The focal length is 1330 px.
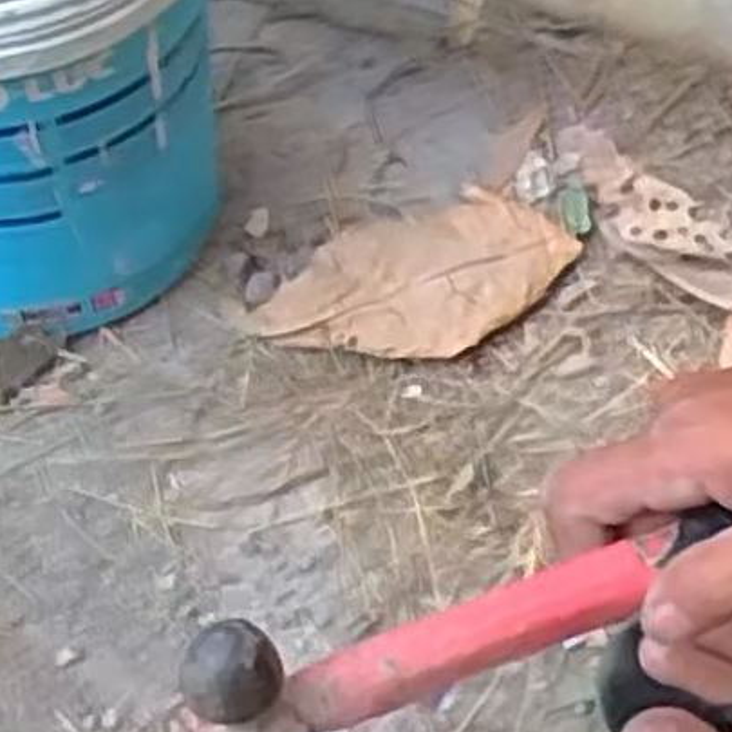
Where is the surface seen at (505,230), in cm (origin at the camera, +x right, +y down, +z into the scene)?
(6.4, -6.2, 60.9)

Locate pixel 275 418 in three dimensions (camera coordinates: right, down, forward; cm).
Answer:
(-3.9, 2.2, 56.9)

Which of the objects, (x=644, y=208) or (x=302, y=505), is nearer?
(x=302, y=505)

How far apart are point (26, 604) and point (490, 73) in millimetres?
346

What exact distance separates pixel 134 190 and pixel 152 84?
0.171 ft

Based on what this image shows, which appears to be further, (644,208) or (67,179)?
(644,208)

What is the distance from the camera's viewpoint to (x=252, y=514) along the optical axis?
0.547 meters

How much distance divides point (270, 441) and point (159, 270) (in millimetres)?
90

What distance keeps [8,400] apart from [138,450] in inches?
2.42

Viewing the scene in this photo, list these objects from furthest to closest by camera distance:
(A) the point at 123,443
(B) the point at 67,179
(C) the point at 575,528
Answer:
(A) the point at 123,443 > (B) the point at 67,179 > (C) the point at 575,528

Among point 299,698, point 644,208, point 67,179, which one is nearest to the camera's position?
point 299,698

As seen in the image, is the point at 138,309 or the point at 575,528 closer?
the point at 575,528

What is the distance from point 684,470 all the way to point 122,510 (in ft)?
0.820

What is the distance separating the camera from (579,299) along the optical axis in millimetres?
602

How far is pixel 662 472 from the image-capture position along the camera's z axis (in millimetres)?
390

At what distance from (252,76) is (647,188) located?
205mm

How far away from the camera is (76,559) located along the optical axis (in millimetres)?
536

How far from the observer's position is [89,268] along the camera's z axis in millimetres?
550

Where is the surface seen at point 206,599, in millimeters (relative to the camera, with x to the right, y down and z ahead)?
(-63, 92, 531)

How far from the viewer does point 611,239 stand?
0.613 metres

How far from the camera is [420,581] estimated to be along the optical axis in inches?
21.04

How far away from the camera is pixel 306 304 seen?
58.5cm

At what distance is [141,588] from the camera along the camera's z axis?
1.739 ft
